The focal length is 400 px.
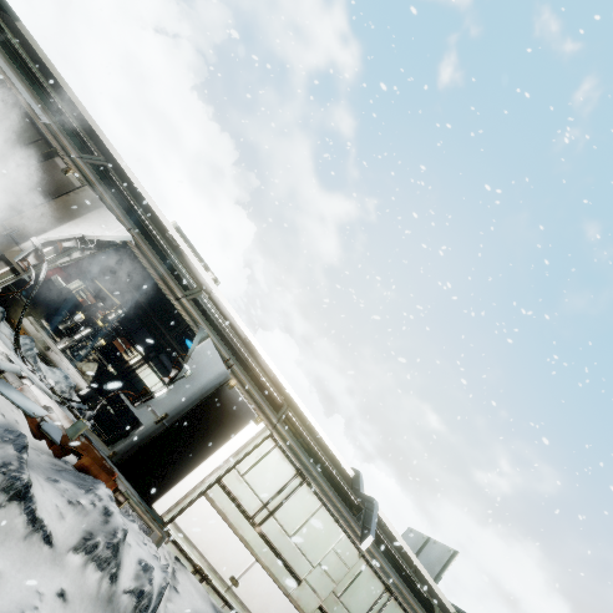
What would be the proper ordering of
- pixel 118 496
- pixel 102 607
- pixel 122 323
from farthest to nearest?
1. pixel 122 323
2. pixel 118 496
3. pixel 102 607

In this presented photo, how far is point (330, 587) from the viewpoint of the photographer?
27.5 feet

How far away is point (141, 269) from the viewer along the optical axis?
578 inches

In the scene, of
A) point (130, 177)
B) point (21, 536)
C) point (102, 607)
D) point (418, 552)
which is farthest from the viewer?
point (418, 552)

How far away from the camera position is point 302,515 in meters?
8.49

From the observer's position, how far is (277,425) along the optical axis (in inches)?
364

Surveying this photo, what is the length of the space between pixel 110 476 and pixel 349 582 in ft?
19.0

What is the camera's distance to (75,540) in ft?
13.8

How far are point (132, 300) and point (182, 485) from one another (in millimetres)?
9083

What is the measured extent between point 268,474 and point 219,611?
2660mm

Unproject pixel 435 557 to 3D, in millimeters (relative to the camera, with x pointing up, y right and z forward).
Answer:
(-11156, 5706, 16461)

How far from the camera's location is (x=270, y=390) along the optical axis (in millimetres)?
10499

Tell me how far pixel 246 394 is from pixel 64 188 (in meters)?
5.54

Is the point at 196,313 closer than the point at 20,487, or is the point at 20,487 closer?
the point at 20,487

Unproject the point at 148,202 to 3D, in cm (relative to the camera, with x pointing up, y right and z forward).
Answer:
(289, -446, 1192)

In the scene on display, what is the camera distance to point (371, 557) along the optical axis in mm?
9240

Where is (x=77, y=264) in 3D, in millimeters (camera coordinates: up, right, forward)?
(1619, -9429, 17265)

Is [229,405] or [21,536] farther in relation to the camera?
[229,405]

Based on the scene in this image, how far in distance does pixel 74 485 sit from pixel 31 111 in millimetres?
7659

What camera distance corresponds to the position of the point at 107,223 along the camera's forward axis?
7923 mm

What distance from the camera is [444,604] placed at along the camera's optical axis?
1224cm

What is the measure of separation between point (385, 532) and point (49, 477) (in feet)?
33.7

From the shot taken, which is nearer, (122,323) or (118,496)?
(118,496)
